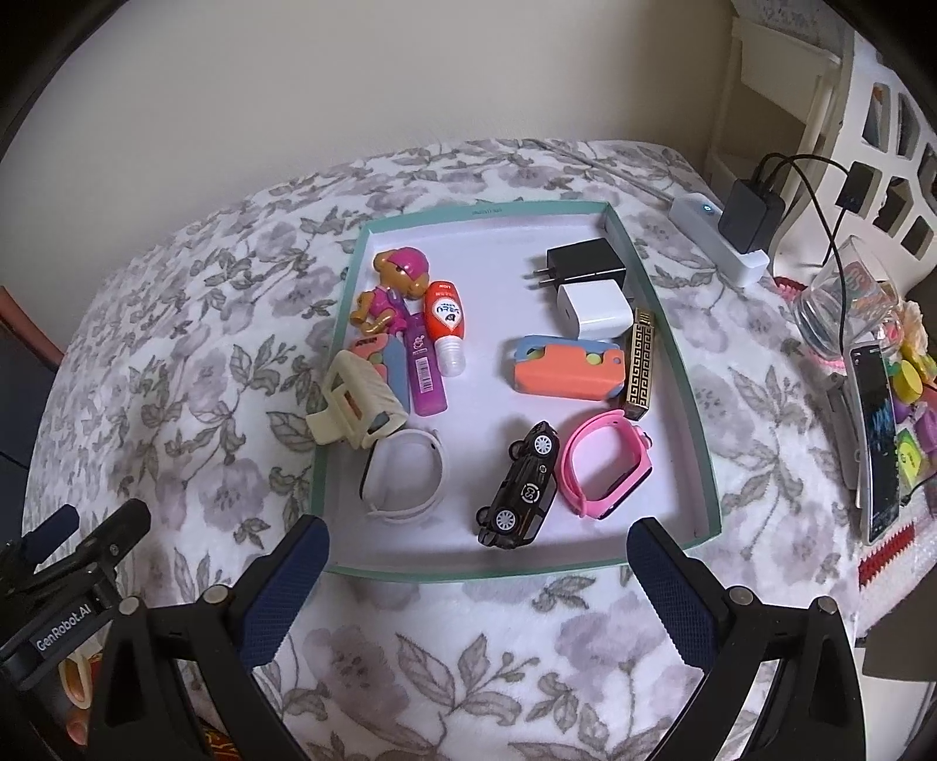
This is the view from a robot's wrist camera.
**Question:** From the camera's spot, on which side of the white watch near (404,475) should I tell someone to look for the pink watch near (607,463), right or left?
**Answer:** right

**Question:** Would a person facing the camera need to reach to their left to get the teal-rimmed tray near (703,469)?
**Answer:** yes

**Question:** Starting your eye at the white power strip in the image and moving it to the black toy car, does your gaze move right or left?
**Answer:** left

